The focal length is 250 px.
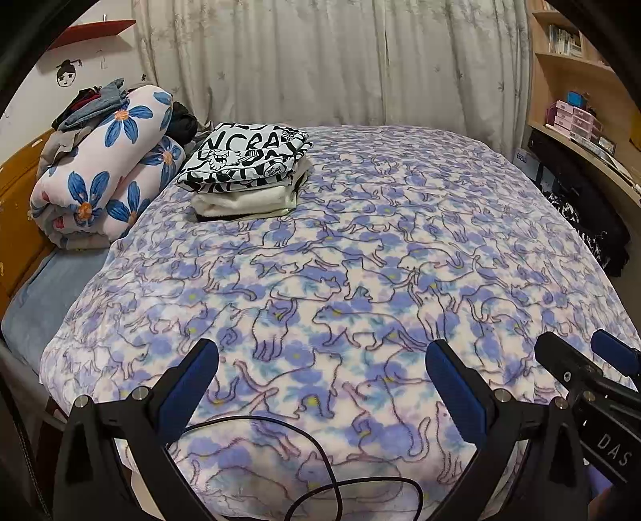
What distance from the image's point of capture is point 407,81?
3.292ft

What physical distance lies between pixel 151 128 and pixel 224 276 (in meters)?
0.682

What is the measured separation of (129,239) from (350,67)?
1.326m

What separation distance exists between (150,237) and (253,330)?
455 mm

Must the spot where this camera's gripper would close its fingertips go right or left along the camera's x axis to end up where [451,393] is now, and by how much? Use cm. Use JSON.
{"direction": "right", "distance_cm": 5.4}

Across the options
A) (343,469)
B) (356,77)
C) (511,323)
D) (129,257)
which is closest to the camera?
(343,469)

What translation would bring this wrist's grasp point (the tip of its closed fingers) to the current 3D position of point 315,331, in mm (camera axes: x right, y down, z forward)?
(-5, 49, 213)

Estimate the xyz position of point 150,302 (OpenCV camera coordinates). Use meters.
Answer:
(-0.321, 0.058, 0.389)

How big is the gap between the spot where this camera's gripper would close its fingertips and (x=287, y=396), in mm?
182

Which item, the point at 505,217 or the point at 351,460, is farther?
the point at 505,217

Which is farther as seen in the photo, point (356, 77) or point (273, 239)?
point (356, 77)

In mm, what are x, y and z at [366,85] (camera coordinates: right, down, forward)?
(266, -1038, 1074)

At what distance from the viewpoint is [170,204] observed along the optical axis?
2.218 ft

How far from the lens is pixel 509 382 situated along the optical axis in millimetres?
237

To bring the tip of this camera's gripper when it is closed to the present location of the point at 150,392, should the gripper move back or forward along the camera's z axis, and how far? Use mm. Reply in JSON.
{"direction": "back", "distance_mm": 67}

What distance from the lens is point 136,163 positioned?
2.080 feet

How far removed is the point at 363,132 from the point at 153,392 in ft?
4.023

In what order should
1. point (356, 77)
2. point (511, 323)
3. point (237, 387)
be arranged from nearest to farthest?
point (237, 387), point (511, 323), point (356, 77)

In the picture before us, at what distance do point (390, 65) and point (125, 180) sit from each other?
1.366 m

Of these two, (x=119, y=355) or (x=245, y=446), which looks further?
(x=119, y=355)

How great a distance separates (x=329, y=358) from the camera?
309 millimetres

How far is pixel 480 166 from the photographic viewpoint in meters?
0.750

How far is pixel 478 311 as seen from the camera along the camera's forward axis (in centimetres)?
34.4

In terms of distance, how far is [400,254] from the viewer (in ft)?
1.492

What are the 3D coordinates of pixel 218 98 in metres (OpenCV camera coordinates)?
(-0.586, -1.015, 1.095)

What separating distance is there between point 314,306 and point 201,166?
43.1 centimetres

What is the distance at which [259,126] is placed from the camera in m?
0.630
